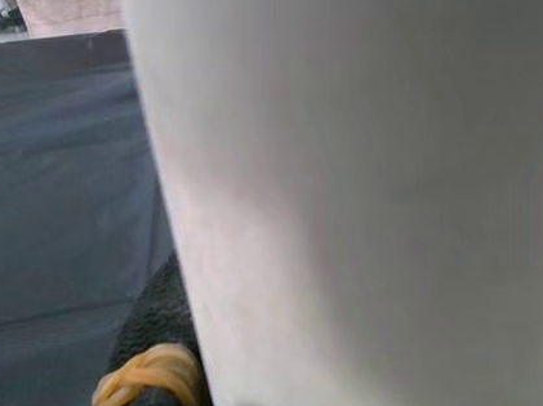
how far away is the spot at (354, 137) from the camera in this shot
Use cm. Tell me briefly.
Seen from the camera, the spot at (354, 137) lies at a depth of 4.2 cm.
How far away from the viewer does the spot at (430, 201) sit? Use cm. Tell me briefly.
In this image, the depth of the spot at (430, 201) is roughly 4.3 cm.
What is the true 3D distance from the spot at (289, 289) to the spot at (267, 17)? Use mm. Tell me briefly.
As the crow flies, the spot at (289, 289) to the spot at (267, 17) is 26 mm.
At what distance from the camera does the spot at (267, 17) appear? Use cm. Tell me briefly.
From where the picture was taken, the spot at (267, 17) is about 4.0 cm away.
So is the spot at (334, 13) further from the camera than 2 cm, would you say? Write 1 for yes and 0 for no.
1
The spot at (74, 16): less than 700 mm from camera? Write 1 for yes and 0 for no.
0
